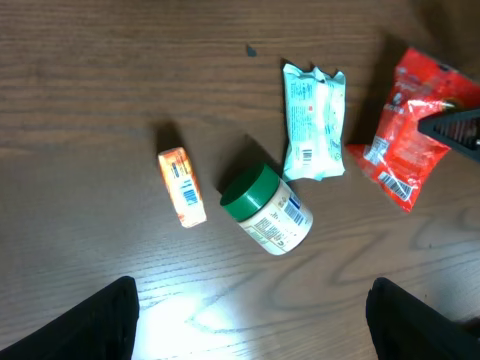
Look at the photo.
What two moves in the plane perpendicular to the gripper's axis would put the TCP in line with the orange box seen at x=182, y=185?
Left: 0.063 m / down: 0.066 m.
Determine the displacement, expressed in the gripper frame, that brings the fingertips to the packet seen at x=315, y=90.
Right: 0.075 m / up: 0.001 m / forward: 0.310 m.
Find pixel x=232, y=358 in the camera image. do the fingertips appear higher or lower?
Higher.
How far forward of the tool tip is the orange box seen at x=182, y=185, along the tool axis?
About 0.201 m.
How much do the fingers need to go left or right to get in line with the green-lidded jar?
Right: 0.010 m.
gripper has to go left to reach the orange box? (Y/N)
Y.
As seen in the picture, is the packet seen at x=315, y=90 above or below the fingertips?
Above.
